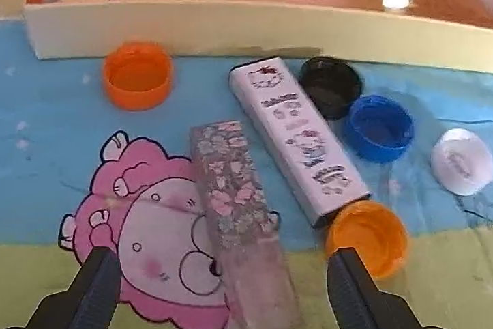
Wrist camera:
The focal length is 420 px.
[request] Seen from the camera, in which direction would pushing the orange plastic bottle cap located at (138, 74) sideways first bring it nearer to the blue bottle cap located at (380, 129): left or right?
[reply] Right.
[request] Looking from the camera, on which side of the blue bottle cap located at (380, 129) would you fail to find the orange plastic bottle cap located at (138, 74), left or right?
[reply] Right.
